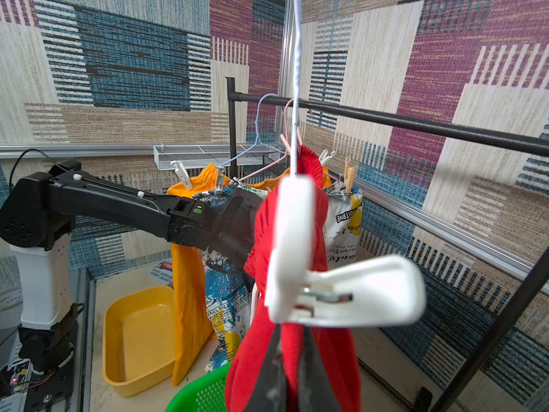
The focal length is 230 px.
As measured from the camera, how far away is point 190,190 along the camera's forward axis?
48.8 cm

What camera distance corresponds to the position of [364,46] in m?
0.61

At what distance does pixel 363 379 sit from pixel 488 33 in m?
0.75

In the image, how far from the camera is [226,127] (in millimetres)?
895

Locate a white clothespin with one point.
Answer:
[342, 288]

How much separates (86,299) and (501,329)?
3.226 feet

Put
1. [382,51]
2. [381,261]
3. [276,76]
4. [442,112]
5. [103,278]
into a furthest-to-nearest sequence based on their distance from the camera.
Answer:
1. [276,76]
2. [103,278]
3. [382,51]
4. [442,112]
5. [381,261]

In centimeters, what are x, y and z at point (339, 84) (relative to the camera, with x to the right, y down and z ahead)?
(20.7, -35.5, 70.9)

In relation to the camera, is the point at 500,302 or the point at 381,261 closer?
the point at 381,261

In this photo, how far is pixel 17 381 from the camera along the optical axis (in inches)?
20.87

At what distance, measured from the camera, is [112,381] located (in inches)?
20.26

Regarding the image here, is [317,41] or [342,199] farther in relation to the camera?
[317,41]

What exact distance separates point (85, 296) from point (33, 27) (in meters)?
0.67

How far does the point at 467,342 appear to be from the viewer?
0.52 meters

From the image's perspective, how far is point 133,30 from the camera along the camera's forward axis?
653 millimetres

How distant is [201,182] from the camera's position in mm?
495

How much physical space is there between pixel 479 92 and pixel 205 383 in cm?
75.9

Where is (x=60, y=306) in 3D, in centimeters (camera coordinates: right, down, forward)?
(-44.0, 19.3, 51.5)
